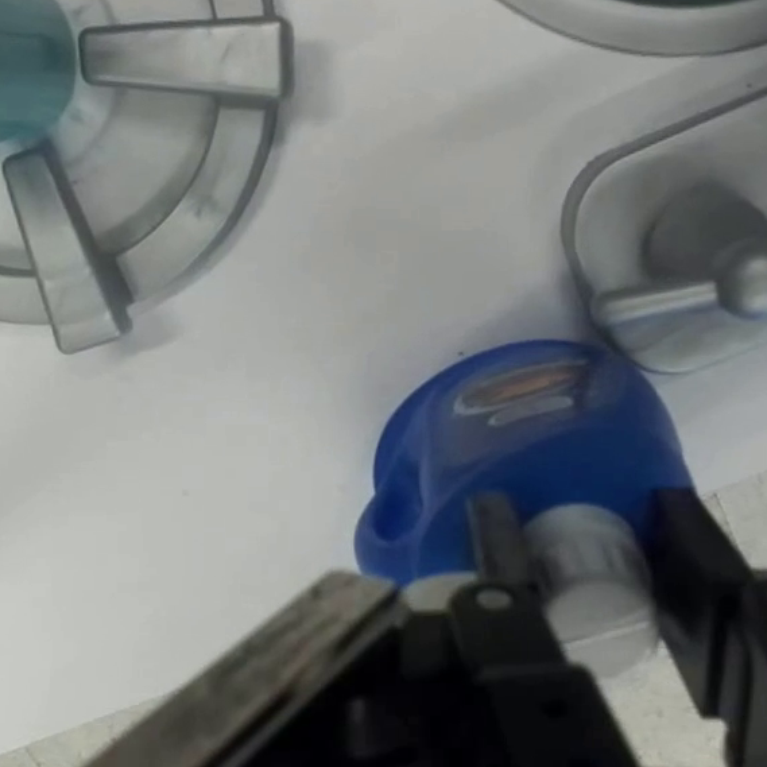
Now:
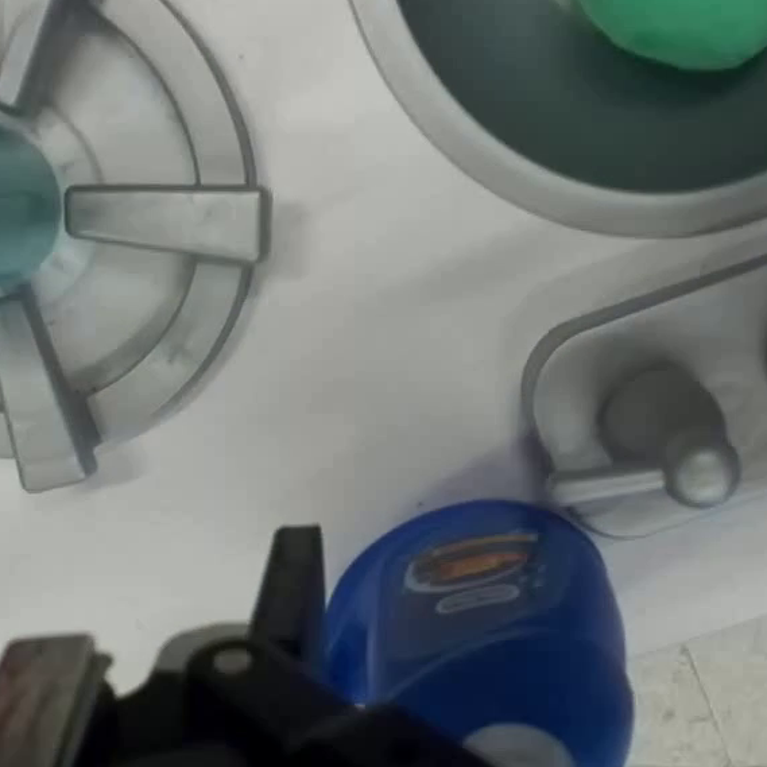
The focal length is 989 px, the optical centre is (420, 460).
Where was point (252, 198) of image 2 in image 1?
[273, 29]
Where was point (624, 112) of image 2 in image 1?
out of view
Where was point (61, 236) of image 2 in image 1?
[78, 84]
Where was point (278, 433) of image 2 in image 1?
[312, 287]
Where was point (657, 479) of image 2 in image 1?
[709, 291]
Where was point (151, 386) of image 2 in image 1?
[181, 240]
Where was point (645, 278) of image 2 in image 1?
[687, 99]
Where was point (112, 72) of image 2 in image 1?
out of view
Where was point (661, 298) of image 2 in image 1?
[705, 118]
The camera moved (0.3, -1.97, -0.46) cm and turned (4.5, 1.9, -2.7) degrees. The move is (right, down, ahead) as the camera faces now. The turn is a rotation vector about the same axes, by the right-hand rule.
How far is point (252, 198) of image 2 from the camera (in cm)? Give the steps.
In image 1: (273, 29)
Lens distortion: small
Corrected for the turn = (273, 29) rotated by (-4.5, -1.9, 2.7) degrees = (263, 110)
Disparity in y = 110 - 198 = -88 px
Pixels from centre = 110 - 460 = -350 px
Depth = (focal length * move down - pixels from centre * move ahead) / disparity = (989 * (-1.97) - (-350) * (-0.46)) / (-88) = (-1948.33 - 161) / (-88) = -2109.33 / (-88) = 24.0 cm
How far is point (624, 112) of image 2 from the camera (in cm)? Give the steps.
In image 1: out of view, so can't triangulate
Depth by eye ~ 25.6 cm
